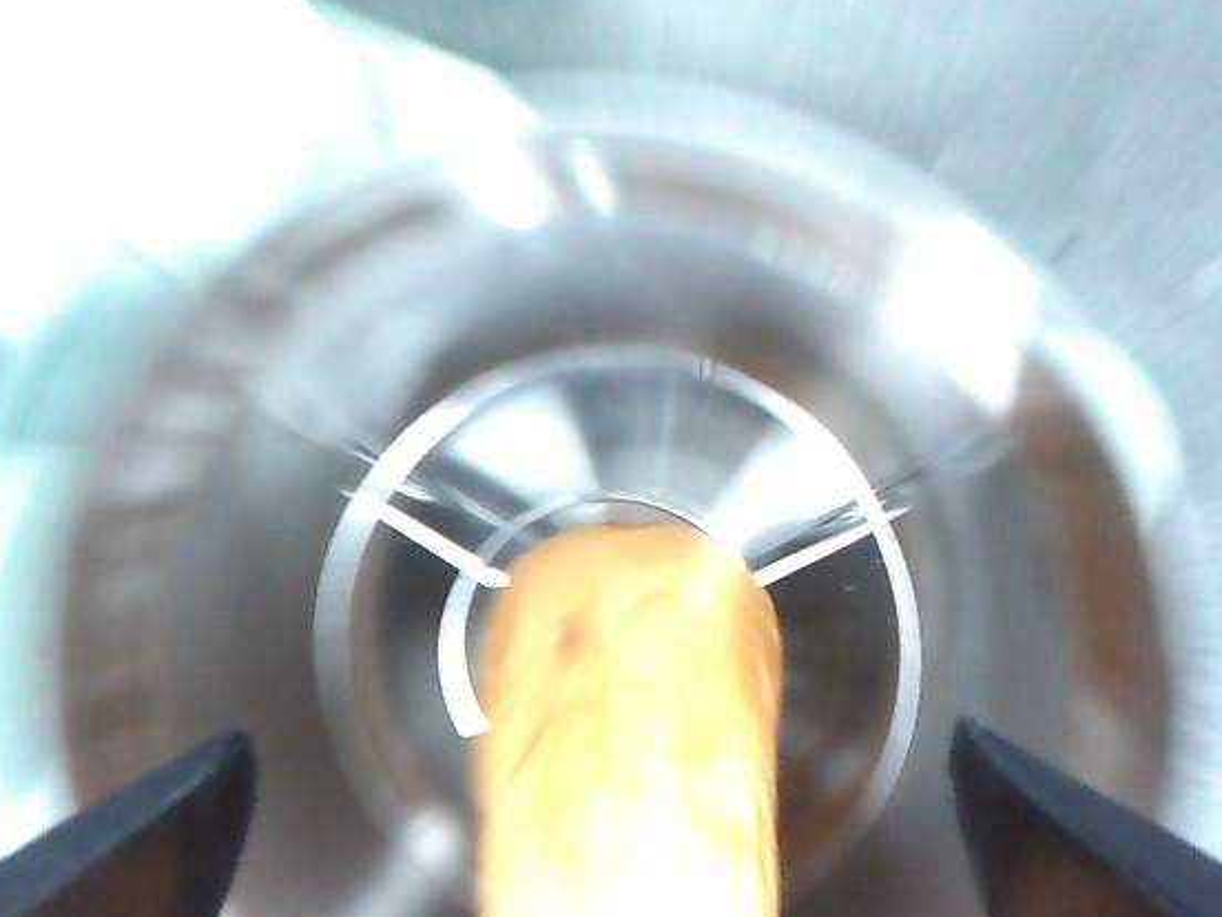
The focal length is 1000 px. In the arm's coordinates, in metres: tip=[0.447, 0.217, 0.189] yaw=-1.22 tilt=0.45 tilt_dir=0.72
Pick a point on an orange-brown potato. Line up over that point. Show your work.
Orange-brown potato: at (629, 791)
Spot straight below the gripper: (623, 742)
Error right in the picture ≈ 0.001 m
Error up in the picture ≈ -0.007 m
Picture right, in the arm's axes = (cos(yaw), sin(yaw)) = (cos(-1.22), sin(-1.22)) = (0.344, -0.939)
Picture up, in the arm's axes = (-sin(yaw), cos(yaw)) = (0.939, 0.344)
Move = error right × picture right + error up × picture up = 0.001 × (0.344, -0.939) + (-0.007) × (0.939, 0.344) = (-0.006, -0.003) m
Goal = tip + move = (0.447, 0.217) + (-0.006, -0.003) = (0.441, 0.214) m
Distance to move = √((-0.006)² + (-0.003)²) = 0.007 m
Lined up before moving (within 0.02 m)? 0.007 < 0.02, so yes
